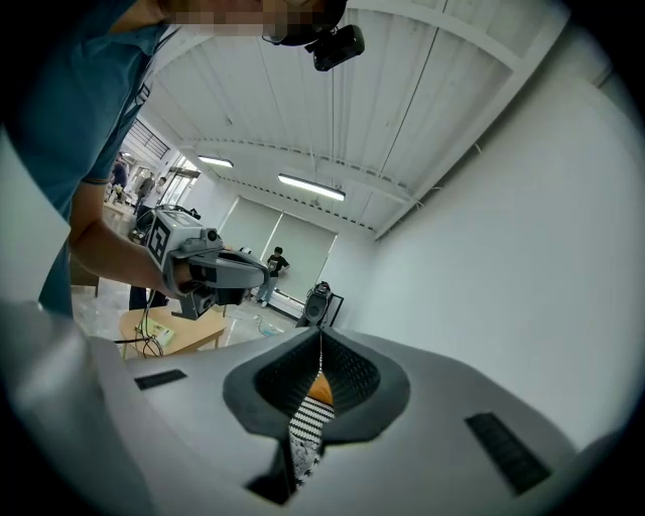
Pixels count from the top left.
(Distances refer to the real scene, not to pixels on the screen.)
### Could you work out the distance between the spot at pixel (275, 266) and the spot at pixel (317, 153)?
256 centimetres.

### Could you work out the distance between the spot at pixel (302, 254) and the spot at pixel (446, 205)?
316 centimetres.

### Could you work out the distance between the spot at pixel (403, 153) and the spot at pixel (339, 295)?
296 centimetres.

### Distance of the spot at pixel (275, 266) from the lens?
351 centimetres.

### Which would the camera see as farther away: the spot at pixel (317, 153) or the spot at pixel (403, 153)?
The spot at pixel (317, 153).

